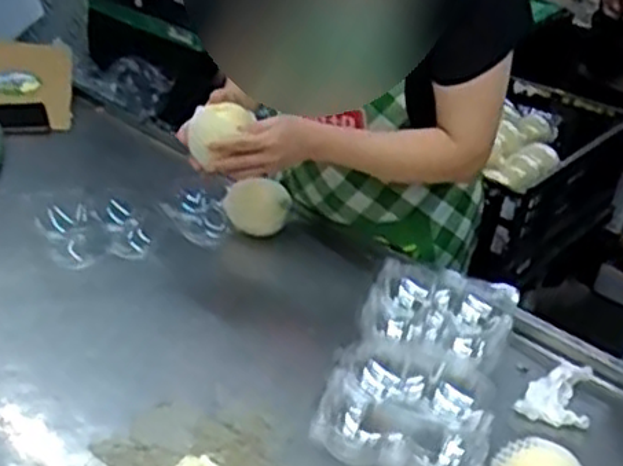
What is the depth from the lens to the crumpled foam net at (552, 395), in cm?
104.1
